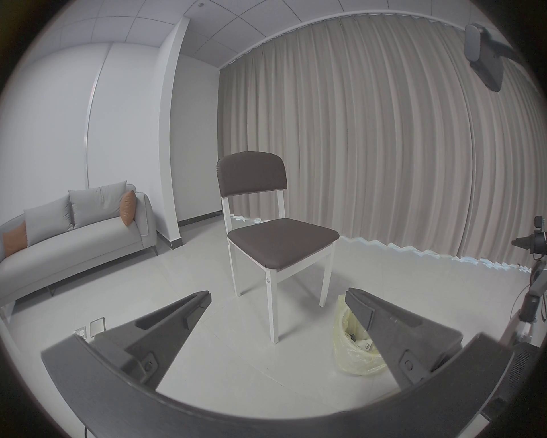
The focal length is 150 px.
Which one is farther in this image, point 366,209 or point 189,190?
point 189,190

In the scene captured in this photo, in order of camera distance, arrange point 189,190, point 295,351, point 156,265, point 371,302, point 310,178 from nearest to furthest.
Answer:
point 371,302, point 295,351, point 156,265, point 310,178, point 189,190

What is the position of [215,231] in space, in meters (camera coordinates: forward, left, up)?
(1.886, 0.795, -0.162)

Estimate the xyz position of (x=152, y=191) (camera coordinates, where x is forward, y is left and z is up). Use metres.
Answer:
(1.360, 1.381, 0.324)

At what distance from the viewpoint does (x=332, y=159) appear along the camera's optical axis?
1.50 metres

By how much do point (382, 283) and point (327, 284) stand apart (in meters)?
0.51

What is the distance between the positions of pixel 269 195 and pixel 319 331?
1.72m

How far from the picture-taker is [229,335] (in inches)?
22.06

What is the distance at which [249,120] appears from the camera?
1.95 m

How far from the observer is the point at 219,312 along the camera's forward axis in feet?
2.26

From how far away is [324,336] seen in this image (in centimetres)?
54.8

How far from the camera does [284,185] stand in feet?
2.69

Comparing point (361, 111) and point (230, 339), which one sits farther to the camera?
point (361, 111)

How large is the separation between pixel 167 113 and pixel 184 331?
188.9 centimetres

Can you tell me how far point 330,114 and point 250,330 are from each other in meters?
2.01

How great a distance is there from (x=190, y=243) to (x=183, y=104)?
223.5 cm

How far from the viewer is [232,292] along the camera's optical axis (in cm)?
84.7

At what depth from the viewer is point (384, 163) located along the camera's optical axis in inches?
46.84

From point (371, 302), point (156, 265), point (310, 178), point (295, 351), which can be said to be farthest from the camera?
point (310, 178)

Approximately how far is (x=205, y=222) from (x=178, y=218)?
452 mm

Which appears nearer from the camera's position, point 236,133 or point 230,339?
point 230,339

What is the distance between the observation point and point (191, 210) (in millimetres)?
2258

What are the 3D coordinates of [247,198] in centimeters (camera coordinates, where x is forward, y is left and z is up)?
(231.8, 43.5, 33.8)
